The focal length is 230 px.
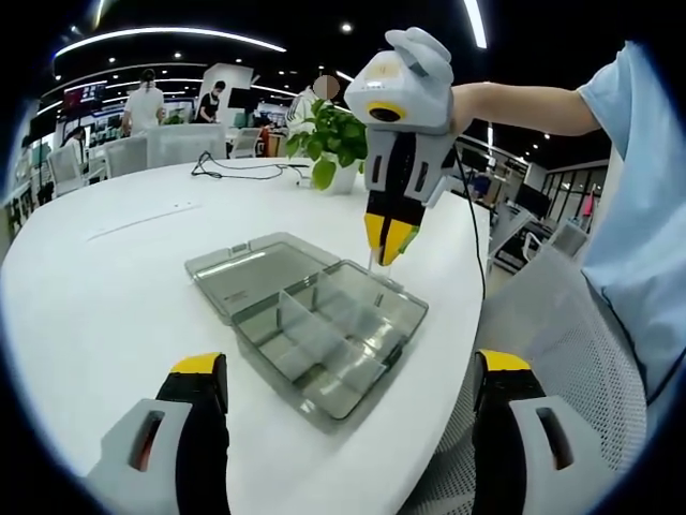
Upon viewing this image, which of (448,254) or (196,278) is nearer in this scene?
(196,278)

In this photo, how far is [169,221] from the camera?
336mm

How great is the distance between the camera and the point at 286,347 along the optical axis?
19.8 cm

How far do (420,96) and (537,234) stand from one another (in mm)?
2976

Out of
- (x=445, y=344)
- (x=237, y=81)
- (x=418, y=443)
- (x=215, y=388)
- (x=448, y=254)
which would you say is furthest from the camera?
(x=237, y=81)

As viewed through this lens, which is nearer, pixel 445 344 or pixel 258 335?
pixel 258 335

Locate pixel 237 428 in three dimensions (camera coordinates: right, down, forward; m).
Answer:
(-0.083, 0.128, 0.116)

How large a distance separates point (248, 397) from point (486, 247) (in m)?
0.727

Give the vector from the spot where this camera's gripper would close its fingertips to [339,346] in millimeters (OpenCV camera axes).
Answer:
(-11, 12, 53)

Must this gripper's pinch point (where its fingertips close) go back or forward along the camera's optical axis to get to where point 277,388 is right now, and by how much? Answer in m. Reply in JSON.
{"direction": "forward", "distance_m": 0.042}

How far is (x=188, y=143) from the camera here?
811 mm

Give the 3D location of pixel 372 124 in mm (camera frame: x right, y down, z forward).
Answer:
(21, -114, 173)

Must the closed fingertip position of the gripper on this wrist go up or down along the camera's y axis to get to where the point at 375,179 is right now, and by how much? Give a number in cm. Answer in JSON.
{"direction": "up", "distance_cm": 12.9}

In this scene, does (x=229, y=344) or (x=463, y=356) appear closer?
(x=229, y=344)

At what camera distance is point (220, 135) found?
93.9 centimetres

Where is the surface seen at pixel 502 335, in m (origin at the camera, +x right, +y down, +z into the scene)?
(0.218, 0.112, 0.254)

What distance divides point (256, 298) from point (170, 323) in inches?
4.07

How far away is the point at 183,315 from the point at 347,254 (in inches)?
10.63

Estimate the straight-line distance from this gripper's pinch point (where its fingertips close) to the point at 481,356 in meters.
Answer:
0.069

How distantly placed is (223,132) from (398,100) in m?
1.231

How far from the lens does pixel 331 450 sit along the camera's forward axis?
0.122 metres

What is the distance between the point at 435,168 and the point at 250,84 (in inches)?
221.03

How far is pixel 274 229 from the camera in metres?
0.405

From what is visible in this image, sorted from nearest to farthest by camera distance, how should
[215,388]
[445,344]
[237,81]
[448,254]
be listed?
[215,388]
[445,344]
[448,254]
[237,81]

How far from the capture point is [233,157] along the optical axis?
233.0cm

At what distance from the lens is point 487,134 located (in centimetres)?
415.7

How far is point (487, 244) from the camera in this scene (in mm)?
668
